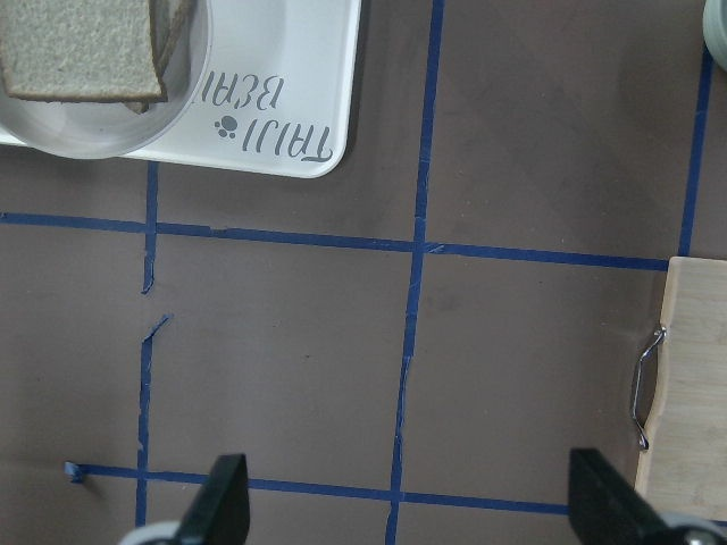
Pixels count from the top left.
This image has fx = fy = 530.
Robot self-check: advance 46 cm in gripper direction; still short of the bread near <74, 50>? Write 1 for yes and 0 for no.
0

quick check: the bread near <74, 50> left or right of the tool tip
Left

